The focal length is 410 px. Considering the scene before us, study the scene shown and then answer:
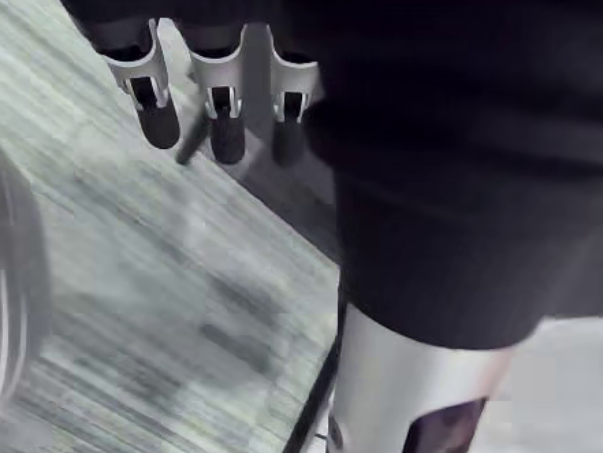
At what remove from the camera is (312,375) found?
740 mm

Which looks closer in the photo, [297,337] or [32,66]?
[32,66]

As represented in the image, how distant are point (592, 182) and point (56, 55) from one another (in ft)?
2.365

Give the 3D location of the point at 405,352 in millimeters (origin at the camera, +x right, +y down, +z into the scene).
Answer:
(19, 23, 75)

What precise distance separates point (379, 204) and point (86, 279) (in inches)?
24.00

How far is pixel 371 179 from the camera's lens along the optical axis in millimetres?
60

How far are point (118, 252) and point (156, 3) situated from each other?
58.8cm

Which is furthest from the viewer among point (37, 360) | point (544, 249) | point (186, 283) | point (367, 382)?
point (186, 283)

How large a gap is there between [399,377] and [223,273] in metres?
0.625

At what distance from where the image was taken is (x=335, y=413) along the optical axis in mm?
104

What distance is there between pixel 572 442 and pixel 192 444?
1.617 feet

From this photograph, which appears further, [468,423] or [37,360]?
[37,360]

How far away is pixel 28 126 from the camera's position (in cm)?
56.7

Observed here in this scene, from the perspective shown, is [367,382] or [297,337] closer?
[367,382]

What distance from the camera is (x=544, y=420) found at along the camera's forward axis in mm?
412

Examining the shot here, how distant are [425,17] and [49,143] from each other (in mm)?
653

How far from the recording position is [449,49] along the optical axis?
46 mm

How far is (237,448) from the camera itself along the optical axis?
65.5 cm

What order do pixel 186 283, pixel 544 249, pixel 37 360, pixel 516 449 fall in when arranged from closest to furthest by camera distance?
1. pixel 544 249
2. pixel 516 449
3. pixel 37 360
4. pixel 186 283

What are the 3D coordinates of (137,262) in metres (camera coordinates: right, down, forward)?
(-0.245, 0.053, 0.619)

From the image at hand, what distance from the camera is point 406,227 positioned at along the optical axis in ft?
0.202

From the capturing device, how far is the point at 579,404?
1.303 feet

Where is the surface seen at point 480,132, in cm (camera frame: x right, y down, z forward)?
(2.1, -1.1, 4.9)
